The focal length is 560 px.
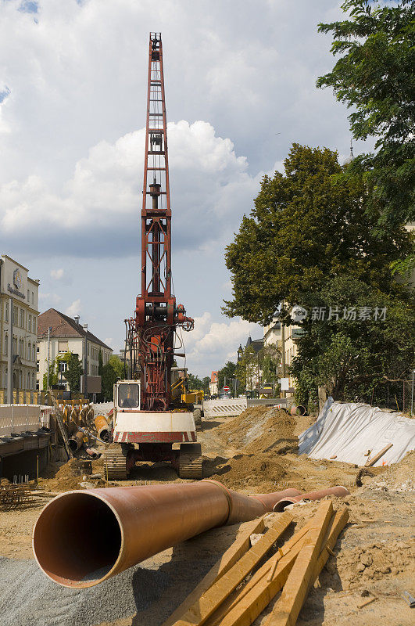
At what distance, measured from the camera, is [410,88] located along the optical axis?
14.0 metres

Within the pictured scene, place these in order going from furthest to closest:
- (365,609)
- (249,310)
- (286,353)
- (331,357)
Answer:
(286,353) → (249,310) → (331,357) → (365,609)

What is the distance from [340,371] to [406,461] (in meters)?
12.6

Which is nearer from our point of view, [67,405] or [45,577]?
[45,577]

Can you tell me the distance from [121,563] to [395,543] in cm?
287

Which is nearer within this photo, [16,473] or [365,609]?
[365,609]

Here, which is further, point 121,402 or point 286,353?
point 286,353

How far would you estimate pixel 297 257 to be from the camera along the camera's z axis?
24703 millimetres

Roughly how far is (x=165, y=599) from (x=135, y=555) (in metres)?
1.45

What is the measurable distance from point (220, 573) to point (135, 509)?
1.12 meters

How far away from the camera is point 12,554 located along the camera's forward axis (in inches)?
283

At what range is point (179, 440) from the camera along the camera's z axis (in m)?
13.9

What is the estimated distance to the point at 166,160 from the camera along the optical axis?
1859 cm

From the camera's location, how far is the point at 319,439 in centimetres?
1947

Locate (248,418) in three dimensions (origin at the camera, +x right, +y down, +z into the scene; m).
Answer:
(2.30, 5.82, 30.88)

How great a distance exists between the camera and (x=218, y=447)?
81.9ft

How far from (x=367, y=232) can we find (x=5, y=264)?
47.6 metres

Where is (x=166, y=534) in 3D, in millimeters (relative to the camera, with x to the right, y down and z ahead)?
(-361, 1968, 4949)

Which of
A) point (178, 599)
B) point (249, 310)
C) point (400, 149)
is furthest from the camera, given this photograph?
point (249, 310)

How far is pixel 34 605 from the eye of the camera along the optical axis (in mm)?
5242

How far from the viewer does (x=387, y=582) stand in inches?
188

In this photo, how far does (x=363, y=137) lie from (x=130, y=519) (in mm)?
13411

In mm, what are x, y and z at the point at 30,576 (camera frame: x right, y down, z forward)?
(-1867, 2767, 5863)
